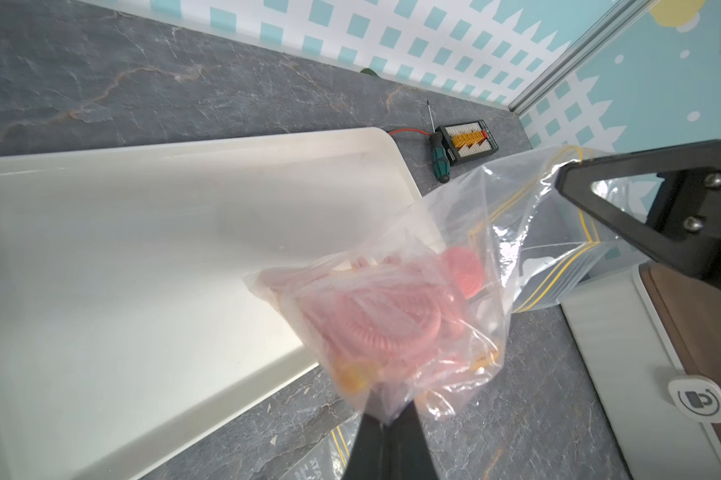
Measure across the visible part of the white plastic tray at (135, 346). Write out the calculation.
Physical size ≈ 23.1 cm
Edges: (186, 143), (209, 431)
Size in pixels = sqrt((209 - 186)^2 + (431 - 143)^2) = 289 px
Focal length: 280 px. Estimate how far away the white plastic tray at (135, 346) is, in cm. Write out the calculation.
Distance = focal length * physical size / size in pixels = 280 * 23.1 / 289 = 22.4 cm
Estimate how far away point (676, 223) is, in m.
0.152
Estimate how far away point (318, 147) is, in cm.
35.1
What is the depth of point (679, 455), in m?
0.382
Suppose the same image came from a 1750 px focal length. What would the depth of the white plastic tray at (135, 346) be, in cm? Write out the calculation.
Distance = focal length * physical size / size in pixels = 1750 * 23.1 / 289 = 139.9 cm
